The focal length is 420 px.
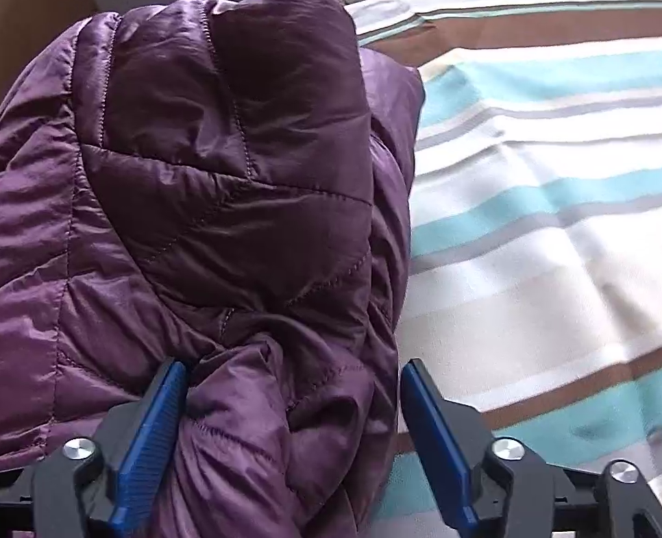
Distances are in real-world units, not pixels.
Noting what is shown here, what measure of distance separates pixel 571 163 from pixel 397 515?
7.68 inches

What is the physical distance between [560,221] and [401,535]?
0.528 feet

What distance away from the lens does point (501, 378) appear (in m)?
0.162

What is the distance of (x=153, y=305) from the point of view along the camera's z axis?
11.5cm

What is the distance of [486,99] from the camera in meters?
0.244

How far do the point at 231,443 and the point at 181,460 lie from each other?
0.015 m

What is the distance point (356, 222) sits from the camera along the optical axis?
12.2 centimetres

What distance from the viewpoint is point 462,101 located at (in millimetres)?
249

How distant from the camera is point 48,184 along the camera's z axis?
11.2 cm

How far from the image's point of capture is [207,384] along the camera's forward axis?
0.356ft

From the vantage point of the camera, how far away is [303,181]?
0.388 feet

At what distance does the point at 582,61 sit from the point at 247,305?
0.287 meters

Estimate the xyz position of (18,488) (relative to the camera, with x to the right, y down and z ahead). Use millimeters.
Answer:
(-64, 47, 61)

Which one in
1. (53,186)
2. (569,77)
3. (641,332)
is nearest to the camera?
(53,186)

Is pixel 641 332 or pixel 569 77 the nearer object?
pixel 641 332

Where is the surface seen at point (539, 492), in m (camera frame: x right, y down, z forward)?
(0.040, 0.042, 0.065)

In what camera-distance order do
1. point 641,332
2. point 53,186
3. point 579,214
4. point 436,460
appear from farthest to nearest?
point 579,214 → point 641,332 → point 53,186 → point 436,460

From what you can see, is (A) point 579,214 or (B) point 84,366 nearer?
(B) point 84,366

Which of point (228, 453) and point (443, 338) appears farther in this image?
point (443, 338)

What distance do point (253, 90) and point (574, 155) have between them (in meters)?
0.182

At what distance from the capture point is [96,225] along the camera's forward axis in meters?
0.114

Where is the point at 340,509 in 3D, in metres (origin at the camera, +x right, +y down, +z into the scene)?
(0.004, 0.072, 0.112)

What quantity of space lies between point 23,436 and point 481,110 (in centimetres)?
27.9
